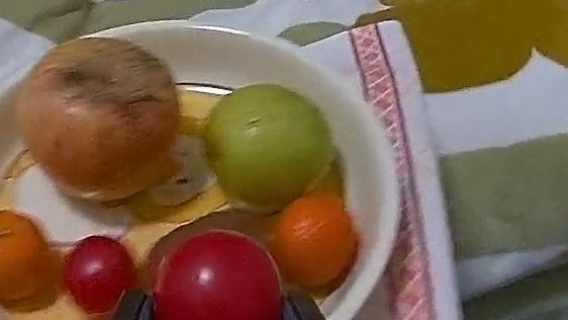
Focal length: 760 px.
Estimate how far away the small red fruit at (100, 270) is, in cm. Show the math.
True span ≈ 3.1 cm
Opposite edges: (71, 300), (124, 247)
Apparent span = √((124 − 71)² + (300 − 247)²) = 75 px
Distance from the camera = focal length × true span ÷ apparent span = 760 × 3.1 ÷ 75 = 31.4 cm
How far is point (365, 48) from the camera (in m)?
0.420
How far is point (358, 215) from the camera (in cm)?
31.8
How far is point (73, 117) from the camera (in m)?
0.300
